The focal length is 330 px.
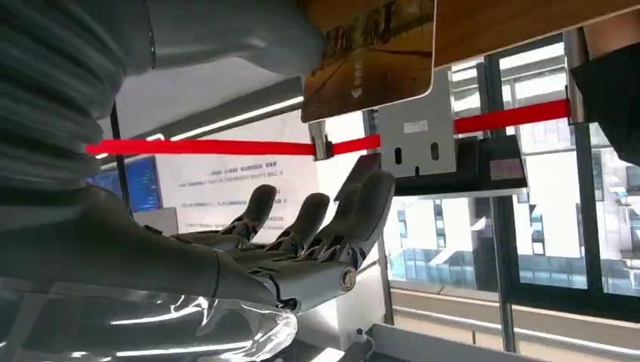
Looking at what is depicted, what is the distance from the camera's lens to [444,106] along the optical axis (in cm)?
87.0

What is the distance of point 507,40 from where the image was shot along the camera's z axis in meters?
0.12

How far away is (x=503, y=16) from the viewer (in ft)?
0.39

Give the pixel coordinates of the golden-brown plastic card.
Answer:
(370, 61)
